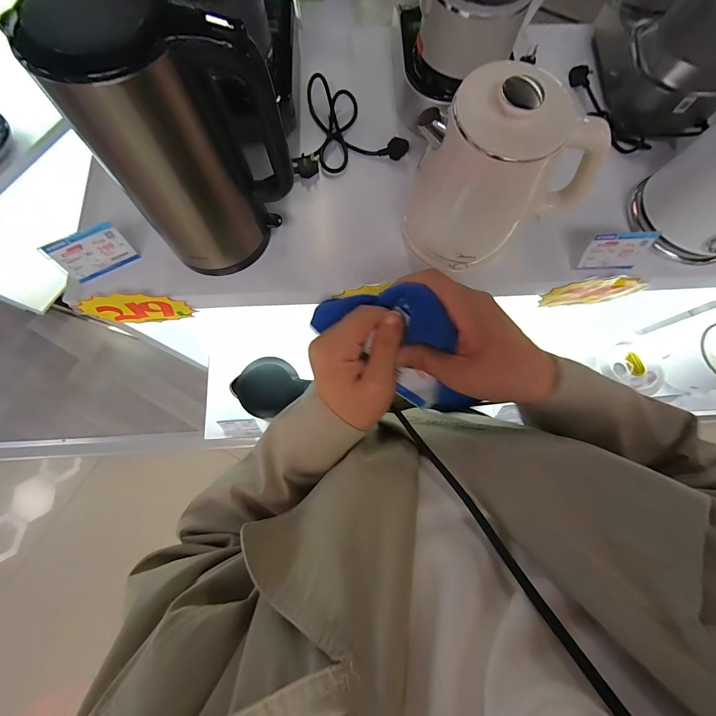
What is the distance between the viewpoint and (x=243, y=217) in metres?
0.457

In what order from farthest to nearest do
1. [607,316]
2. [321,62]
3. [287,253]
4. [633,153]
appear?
[607,316] → [321,62] → [633,153] → [287,253]

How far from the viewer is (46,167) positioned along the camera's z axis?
115.7 centimetres

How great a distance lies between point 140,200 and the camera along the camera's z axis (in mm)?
384

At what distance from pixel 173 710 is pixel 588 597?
19.8cm

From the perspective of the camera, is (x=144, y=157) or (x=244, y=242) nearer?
(x=144, y=157)

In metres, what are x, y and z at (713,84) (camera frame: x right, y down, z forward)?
(0.585, -0.449, 0.529)

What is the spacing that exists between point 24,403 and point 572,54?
201.3 cm

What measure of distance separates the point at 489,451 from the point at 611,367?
603 mm

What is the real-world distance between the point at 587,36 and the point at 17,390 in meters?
2.054

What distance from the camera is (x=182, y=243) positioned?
458mm

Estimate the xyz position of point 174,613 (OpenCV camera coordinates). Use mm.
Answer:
(-105, 146, 184)

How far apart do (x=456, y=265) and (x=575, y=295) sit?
0.256m

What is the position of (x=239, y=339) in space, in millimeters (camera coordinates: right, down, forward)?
(-345, -55, 937)

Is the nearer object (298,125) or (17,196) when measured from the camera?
(298,125)

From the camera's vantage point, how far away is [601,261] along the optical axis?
1.653ft

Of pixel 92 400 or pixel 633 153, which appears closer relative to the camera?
pixel 633 153

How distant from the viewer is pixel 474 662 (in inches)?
5.57

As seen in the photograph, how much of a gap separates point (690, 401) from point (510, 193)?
3.061 feet

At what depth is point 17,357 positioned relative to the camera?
144.8cm

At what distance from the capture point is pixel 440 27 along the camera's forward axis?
18.13 inches

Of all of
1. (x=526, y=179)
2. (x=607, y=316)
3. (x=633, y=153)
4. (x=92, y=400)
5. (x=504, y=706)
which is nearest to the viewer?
(x=504, y=706)

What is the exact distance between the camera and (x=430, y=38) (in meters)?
0.476
